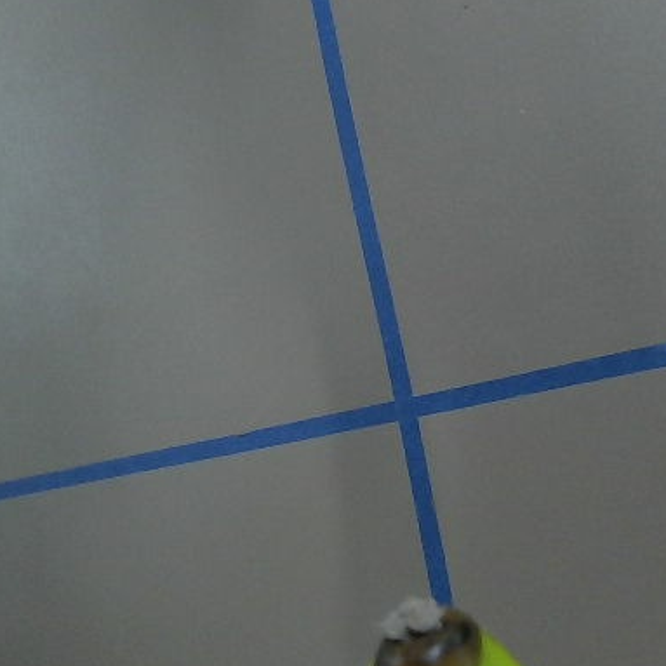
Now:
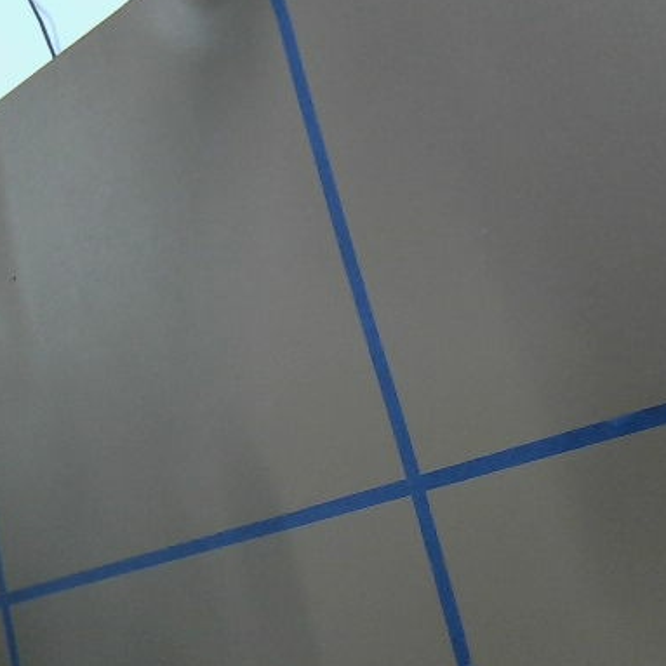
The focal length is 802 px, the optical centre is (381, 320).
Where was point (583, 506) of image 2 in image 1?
[615, 444]
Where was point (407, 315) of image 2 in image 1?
[418, 206]
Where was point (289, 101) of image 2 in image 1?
out of view
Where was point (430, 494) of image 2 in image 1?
[423, 420]
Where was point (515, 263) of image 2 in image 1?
[561, 153]
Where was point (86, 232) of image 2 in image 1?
[10, 80]
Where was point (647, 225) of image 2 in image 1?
out of view
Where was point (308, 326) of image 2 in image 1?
[289, 211]
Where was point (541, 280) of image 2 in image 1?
[591, 176]
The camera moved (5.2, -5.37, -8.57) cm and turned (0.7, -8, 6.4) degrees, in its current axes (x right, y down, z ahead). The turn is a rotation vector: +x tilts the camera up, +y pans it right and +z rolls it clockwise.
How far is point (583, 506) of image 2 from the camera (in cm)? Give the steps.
Same point in image 1: (615, 444)
Lens distortion: small
With the camera's turn undone = (615, 444) rotated by (-0.7, 8, -6.4) degrees = (757, 426)
Shift in x = 757 - 583 = 174 px
Pixels from centre = 757 - 381 = 376 px
Depth = (focal length · move right - pixels from centre · move ahead) / shift = (802 · 5.2 - 376 · (-8.57)) / 174 = (4170.4 - (-3222.32)) / 174 = 7392.72 / 174 = 42.5 cm
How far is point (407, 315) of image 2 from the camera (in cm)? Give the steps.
Same point in image 1: (418, 206)
Lens distortion: small
With the camera's turn undone = (418, 206) rotated by (-0.7, 8, -6.4) degrees = (519, 205)
Shift in x = 519 - 407 = 112 px
Pixels from centre = 519 - 381 = 138 px
Depth = (focal length · move right - pixels from centre · move ahead) / shift = (802 · 5.2 - 138 · (-8.57)) / 112 = (4170.4 - (-1182.66)) / 112 = 5353.06 / 112 = 47.8 cm
